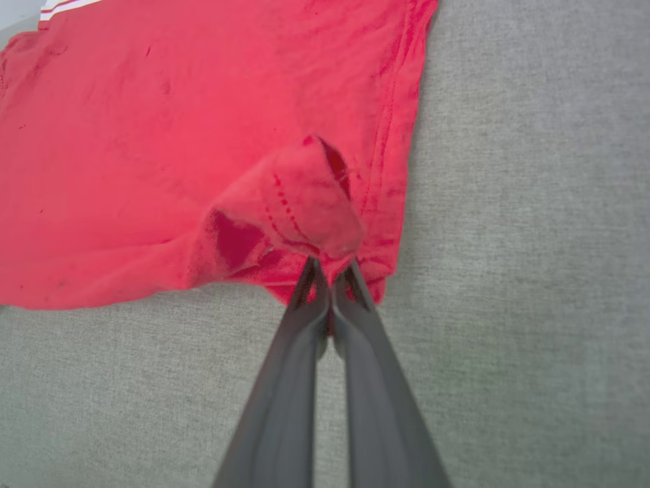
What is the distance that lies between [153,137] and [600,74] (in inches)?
9.90

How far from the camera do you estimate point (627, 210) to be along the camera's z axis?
13.4 centimetres

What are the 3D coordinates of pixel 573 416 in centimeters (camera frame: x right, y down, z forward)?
(9.5, 6.6, 12.4)

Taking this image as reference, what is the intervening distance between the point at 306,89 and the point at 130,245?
5.26 inches

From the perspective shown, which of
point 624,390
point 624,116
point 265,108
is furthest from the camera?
point 265,108

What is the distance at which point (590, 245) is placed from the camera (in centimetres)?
13.5

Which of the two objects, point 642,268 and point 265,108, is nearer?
point 642,268

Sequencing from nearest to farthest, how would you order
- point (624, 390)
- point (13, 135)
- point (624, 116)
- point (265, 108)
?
point (624, 390) < point (624, 116) < point (265, 108) < point (13, 135)

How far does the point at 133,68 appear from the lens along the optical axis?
251mm

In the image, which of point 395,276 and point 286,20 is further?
point 286,20

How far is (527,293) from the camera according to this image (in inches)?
5.41

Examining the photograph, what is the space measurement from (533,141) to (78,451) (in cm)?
29.8

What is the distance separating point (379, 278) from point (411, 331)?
0.088ft

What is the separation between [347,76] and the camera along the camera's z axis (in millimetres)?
182

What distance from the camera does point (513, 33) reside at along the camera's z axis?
17.0cm

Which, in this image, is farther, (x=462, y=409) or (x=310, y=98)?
(x=310, y=98)

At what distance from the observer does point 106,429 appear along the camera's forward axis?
18.6 cm

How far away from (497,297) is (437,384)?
4.5 centimetres

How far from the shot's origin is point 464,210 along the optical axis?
0.152 metres

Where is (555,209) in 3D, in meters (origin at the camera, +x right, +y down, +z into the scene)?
(0.100, -0.015, 0.141)

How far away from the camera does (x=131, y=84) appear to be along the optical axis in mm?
244

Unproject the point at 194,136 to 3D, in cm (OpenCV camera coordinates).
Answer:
(-8.0, -6.6, 20.2)

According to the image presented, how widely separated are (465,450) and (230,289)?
0.130 meters
